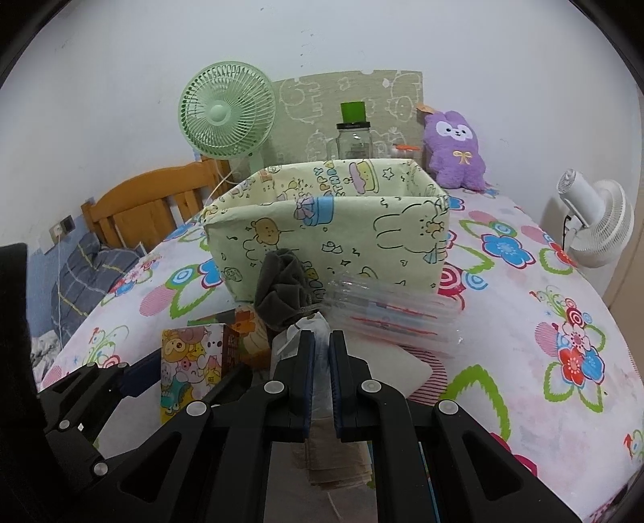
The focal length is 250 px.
What's the spatial distance between the surface at <417, 342> and the surface at <364, 277>? Report lengths in centimetres. No need to be exact. In the real scene, the surface at <417, 342> and the surface at <364, 277> are separated by 6 cm, point to point.
Is the surface at <300, 220> at less than 14 cm from the camera? Nope.
How much more distant than the surface at <179, 392> is the surface at <417, 342>? Report lengths in centimetres. No need to be exact. The depth of the surface at <417, 342> exceeds that of the surface at <179, 392> by 4 cm.
how far the surface at <300, 220> from the surface at <219, 129>
Report lengths in centimetres. No need to be exact. The surface at <300, 220> and the surface at <219, 129> sit about 37 cm from each other.
Please estimate how far the surface at <424, 207> lies from the surface at <179, 392>. Report lengths in centimetres. No need to be exact. As the crow flies, the surface at <424, 207> to the surface at <179, 392> is 19 cm.
Checking: how far is the surface at <364, 277> from my camera right now? Report lengths in centimetres. No need to be exact. From the viewpoint of this photo, the surface at <364, 277> is 19 cm away.
Give me the range from the camera to the surface at <424, 207>. Report lengths in centimetres. No need to be exact. Looking through the camera, the surface at <424, 207> is about 15 cm away.
